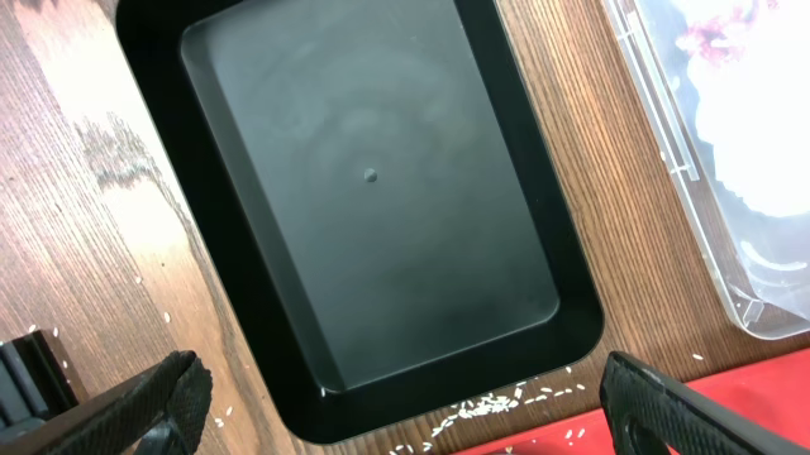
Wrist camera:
Report the distance the shallow black rectangular tray located at 342,108 lies ahead of the fingertips along the gripper's heading. (Unit: cm) Just the number. Answer: 18.8
So if I just push forward from here, do I pass within 2 cm of the shallow black rectangular tray located at 342,108? Answer: No
